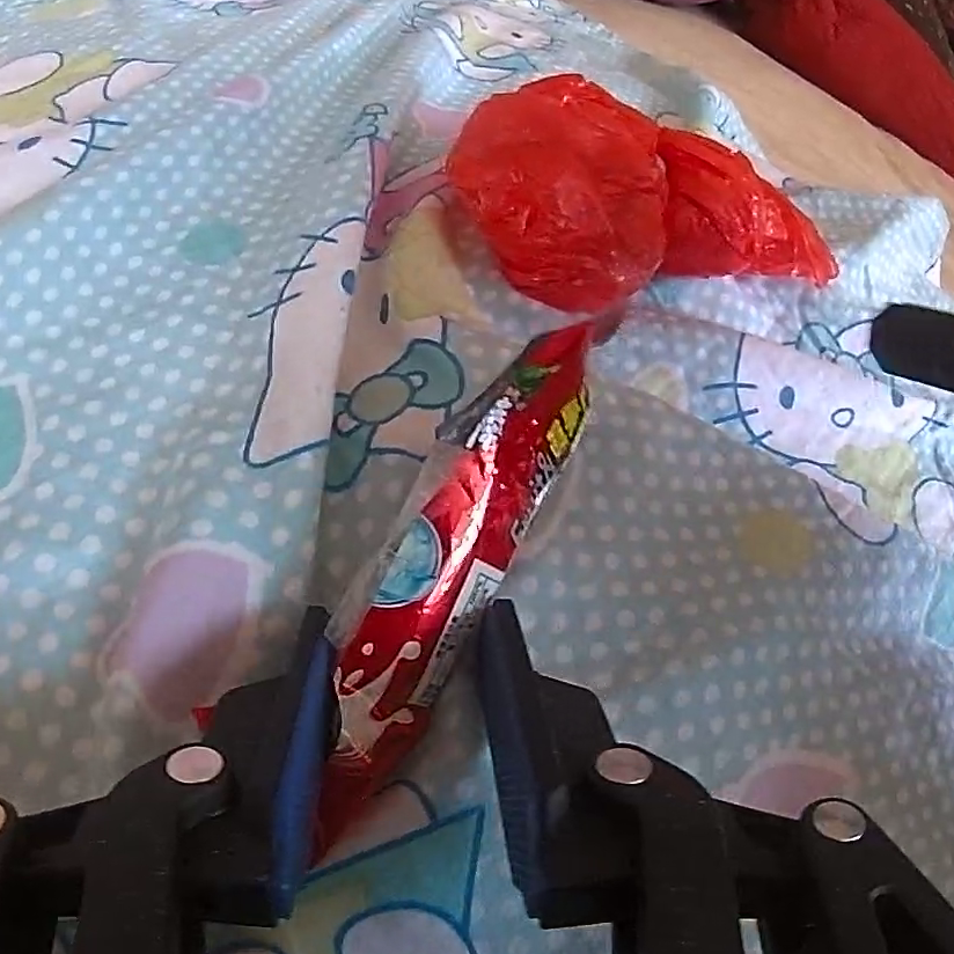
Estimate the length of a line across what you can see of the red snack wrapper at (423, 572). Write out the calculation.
Physical size ≈ 1.9 cm
Edges: (385, 552), (487, 606)
Size in pixels = √((487 − 385)² + (606 − 552)²) = 115 px
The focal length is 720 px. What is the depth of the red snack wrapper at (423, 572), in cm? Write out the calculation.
Distance = focal length × physical size ÷ size in pixels = 720 × 1.9 ÷ 115 = 11.9 cm
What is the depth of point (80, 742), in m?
0.095
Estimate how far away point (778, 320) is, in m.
0.216
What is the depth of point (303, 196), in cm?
17.3
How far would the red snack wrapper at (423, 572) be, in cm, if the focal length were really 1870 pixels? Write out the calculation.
Distance = focal length × physical size ÷ size in pixels = 1870 × 1.9 ÷ 115 = 30.9 cm
